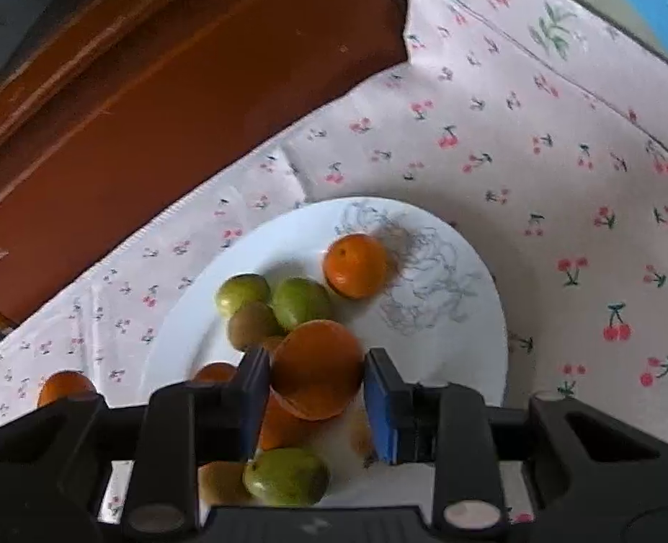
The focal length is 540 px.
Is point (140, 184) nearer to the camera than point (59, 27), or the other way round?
point (59, 27)

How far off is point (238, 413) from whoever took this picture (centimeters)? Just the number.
9.9

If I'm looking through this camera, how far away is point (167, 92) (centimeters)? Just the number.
33.8

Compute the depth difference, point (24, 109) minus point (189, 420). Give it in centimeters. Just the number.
21.3

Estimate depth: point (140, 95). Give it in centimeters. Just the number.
33.3

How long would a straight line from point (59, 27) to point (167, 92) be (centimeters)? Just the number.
8.9

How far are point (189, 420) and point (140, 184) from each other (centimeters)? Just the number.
33.7

